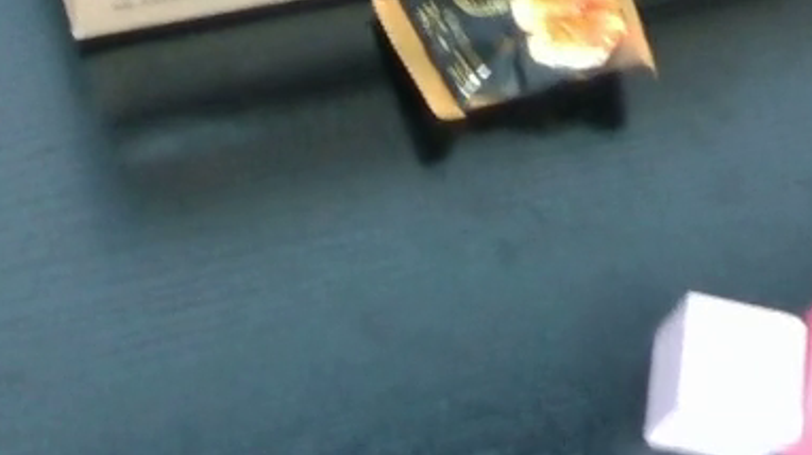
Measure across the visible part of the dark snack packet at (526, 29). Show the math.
Actual span: about 8.3 cm
Opposite edges: (403, 61), (631, 3)
Span in pixels = sqrt((631 - 403)^2 + (61 - 3)^2) = 235 px
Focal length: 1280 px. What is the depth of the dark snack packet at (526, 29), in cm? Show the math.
Distance = focal length * actual span / span in pixels = 1280 * 8.3 / 235 = 45.2 cm
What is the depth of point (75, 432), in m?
0.366
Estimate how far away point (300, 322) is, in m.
0.392
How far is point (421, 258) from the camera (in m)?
0.409
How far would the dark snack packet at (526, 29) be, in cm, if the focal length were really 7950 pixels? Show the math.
Distance = focal length * actual span / span in pixels = 7950 * 8.3 / 235 = 280.8 cm
